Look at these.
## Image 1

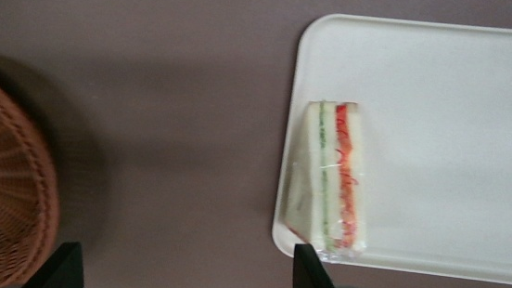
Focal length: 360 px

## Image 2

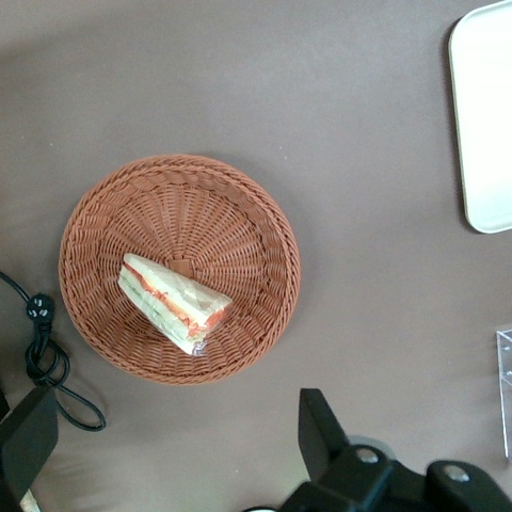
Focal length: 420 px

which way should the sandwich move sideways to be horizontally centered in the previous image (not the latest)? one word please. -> Left.
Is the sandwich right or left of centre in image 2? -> Left.
